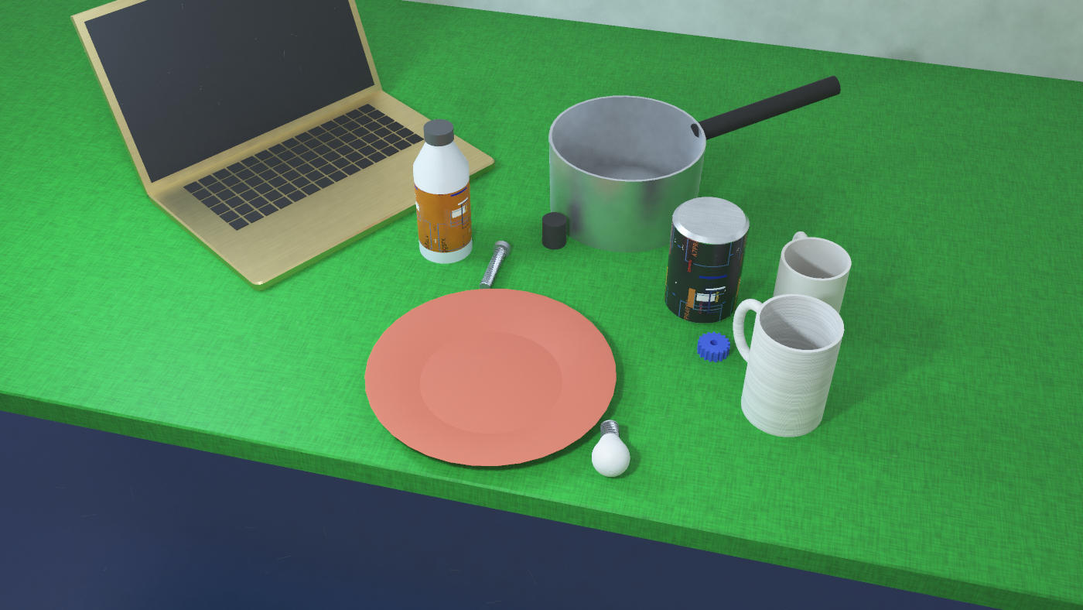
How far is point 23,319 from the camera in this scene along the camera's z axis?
3.706ft

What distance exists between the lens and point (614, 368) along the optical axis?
41.64 inches

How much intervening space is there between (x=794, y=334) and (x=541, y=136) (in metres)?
0.486

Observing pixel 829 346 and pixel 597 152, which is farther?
pixel 597 152

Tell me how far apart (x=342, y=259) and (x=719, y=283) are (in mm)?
404

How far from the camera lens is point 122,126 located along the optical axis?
1239 mm

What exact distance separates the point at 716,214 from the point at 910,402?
0.834 feet

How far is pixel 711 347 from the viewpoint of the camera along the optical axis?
1089 millimetres

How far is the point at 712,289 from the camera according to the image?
1095 mm

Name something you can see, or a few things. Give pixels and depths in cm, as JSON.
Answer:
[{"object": "cylinder", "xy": [554, 231], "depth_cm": 120.3}, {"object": "can", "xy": [705, 259], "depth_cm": 107.1}]

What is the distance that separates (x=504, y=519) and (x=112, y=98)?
1.076m

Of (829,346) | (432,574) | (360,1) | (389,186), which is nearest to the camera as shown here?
(829,346)

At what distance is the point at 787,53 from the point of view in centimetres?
154.9

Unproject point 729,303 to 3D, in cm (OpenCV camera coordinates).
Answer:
(18.8, -0.2, 111.9)

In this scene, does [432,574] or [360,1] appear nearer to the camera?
[360,1]

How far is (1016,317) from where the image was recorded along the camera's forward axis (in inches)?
44.96

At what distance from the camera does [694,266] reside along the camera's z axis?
42.57 inches

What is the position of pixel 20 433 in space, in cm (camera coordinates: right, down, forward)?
(-100.3, 24.8, 216.1)
